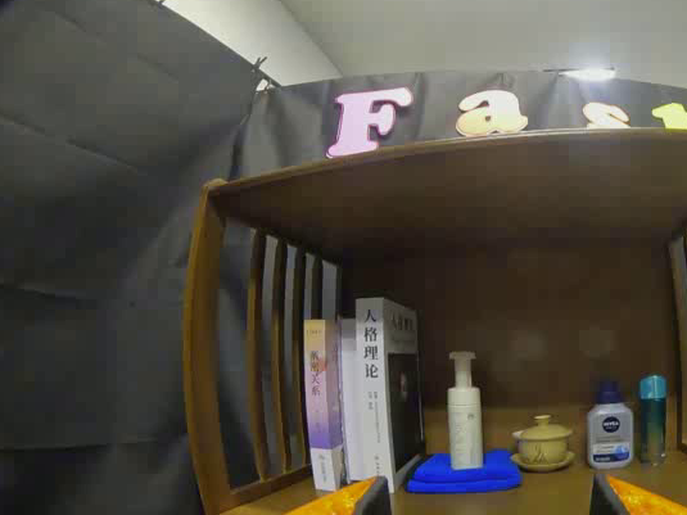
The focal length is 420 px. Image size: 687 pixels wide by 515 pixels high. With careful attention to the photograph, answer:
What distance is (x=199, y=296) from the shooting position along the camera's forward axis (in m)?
0.413

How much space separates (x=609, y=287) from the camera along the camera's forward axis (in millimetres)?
541

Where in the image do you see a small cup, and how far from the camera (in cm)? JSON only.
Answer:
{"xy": [543, 443], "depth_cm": 43.4}

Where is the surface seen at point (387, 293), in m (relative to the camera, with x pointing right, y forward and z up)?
(0.072, 0.696, -0.068)

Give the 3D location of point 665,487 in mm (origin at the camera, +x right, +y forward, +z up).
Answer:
(325, 284, -283)

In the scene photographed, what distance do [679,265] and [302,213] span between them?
52.9cm

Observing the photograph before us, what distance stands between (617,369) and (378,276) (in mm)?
423

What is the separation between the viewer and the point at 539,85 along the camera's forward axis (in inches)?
50.68

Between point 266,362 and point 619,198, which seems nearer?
point 619,198

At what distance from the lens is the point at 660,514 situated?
7.4 centimetres

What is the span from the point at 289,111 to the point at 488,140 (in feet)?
4.336

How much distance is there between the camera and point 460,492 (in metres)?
0.397

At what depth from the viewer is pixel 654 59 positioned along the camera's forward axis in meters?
1.875

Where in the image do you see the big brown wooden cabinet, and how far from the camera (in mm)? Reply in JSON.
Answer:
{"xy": [500, 376], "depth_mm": 575}

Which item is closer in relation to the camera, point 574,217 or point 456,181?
point 456,181

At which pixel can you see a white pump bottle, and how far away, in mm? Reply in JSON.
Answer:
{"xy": [464, 411], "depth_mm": 483}

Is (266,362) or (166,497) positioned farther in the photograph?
(166,497)

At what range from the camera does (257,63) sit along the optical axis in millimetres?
1588

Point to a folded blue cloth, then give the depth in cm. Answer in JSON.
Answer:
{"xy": [446, 479], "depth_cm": 41.1}

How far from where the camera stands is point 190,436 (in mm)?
367

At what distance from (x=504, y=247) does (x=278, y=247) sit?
0.331m
